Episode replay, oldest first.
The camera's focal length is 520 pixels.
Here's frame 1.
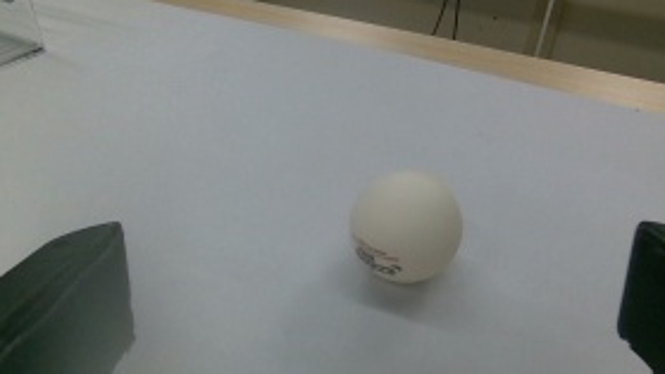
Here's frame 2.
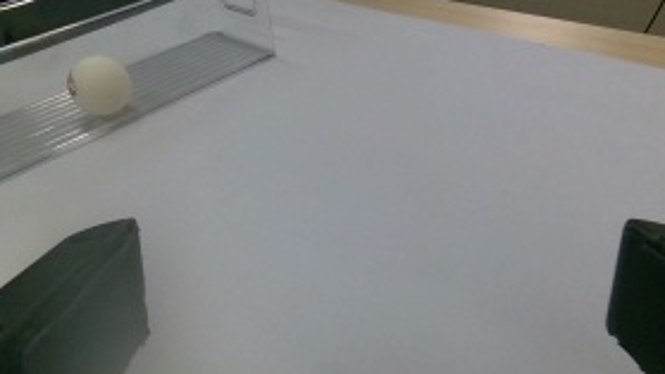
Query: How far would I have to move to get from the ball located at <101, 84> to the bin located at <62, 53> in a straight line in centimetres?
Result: ~2.9 cm
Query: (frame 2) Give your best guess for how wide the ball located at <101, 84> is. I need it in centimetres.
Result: ~3.8 cm
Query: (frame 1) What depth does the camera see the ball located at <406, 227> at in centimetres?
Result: ~17.2 cm
